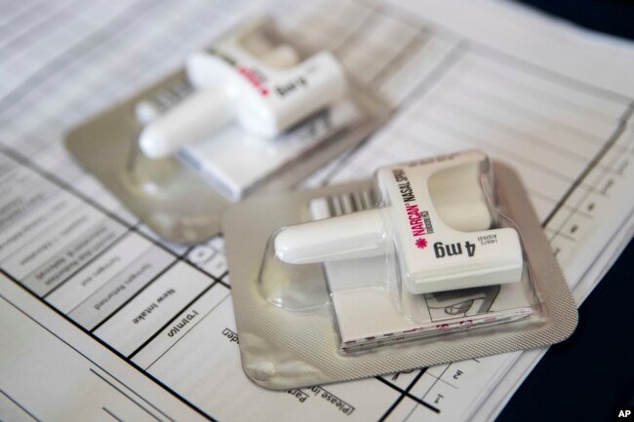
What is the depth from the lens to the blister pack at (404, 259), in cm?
22.0
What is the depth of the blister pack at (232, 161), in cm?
27.1
